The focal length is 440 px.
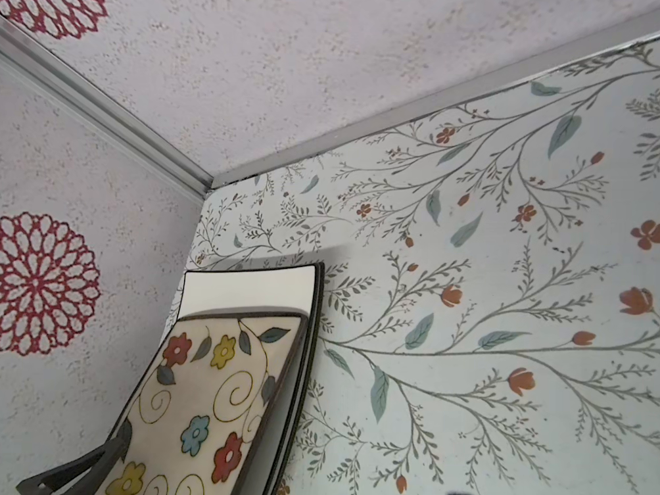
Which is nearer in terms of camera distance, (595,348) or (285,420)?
(595,348)

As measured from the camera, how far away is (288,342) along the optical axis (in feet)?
1.226

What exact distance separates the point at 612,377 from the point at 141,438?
370 millimetres

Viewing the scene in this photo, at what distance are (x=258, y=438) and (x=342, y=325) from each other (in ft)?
0.389

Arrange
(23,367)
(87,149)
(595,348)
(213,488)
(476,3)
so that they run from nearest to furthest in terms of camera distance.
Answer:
(595,348) < (213,488) < (476,3) < (23,367) < (87,149)

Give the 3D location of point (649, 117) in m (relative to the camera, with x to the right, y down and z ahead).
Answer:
(0.201, -0.077, 0.333)

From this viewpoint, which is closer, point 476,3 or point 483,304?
point 483,304

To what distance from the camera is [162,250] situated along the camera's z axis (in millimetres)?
654

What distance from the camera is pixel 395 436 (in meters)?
0.330

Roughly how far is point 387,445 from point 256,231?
29.1 centimetres

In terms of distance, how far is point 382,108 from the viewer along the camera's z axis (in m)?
0.517

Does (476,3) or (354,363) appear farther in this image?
(476,3)

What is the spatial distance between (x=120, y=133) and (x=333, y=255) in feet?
1.235

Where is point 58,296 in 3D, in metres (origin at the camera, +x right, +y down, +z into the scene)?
(-0.357, 0.060, 0.524)

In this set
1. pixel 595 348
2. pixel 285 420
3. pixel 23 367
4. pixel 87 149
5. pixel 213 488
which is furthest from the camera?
pixel 87 149

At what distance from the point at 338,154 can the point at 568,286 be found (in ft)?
0.879

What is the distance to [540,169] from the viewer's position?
36.0 centimetres

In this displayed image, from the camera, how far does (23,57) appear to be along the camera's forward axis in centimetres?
50.0

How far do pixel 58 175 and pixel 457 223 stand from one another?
0.496 meters

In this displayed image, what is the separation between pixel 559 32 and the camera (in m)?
0.417

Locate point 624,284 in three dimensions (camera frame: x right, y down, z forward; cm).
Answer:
(16.8, 2.1, 29.6)

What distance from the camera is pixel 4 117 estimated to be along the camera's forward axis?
19.58 inches

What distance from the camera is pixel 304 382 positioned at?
1.232 feet
